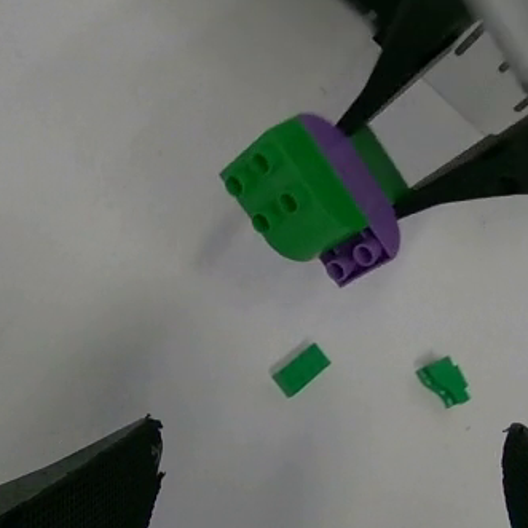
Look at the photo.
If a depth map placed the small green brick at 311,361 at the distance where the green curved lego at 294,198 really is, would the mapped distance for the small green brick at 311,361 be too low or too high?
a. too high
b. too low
b
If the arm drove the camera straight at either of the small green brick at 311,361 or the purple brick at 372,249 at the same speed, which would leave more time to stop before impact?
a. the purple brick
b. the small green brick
b
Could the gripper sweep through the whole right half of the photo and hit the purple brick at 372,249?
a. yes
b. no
a
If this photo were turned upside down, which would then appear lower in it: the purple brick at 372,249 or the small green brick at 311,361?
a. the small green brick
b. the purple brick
b
